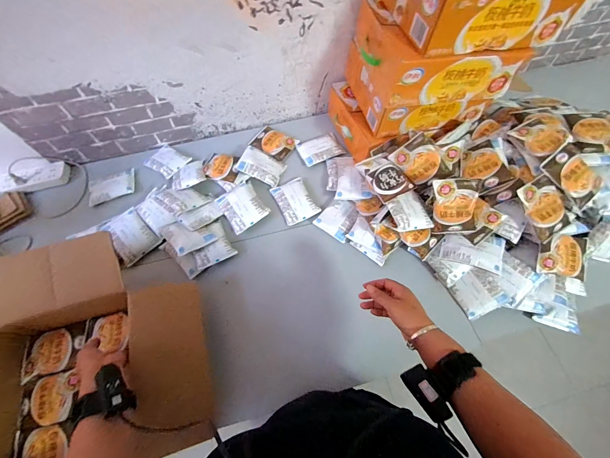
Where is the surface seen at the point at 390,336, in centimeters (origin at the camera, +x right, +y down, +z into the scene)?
(18.8, 23.7, 62.2)

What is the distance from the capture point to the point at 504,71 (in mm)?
627

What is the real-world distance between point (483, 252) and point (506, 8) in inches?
18.73

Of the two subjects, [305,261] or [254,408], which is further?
[305,261]

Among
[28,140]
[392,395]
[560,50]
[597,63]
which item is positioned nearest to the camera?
[392,395]

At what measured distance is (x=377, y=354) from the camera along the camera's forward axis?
0.61m

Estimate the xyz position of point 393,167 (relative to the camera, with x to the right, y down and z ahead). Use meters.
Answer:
(0.222, -0.154, 0.713)

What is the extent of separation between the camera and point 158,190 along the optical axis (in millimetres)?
800

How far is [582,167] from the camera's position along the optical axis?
0.64 metres

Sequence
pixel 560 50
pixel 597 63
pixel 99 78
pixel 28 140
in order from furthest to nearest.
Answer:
pixel 597 63, pixel 560 50, pixel 28 140, pixel 99 78

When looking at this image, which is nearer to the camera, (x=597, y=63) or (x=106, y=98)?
(x=106, y=98)

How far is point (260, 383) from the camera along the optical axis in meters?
0.65

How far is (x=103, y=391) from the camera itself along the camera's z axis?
0.42 metres

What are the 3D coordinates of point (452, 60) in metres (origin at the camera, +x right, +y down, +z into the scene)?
(0.302, -0.344, 0.578)

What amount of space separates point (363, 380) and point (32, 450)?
0.64 meters

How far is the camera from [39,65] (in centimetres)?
66.2

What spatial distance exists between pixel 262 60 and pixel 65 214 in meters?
0.71

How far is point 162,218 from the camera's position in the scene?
75.3 cm

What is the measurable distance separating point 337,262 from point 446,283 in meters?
0.26

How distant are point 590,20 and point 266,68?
1.09 metres

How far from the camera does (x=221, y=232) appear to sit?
74.0 centimetres

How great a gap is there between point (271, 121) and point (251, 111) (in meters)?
0.08

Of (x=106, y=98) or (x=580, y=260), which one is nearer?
(x=580, y=260)
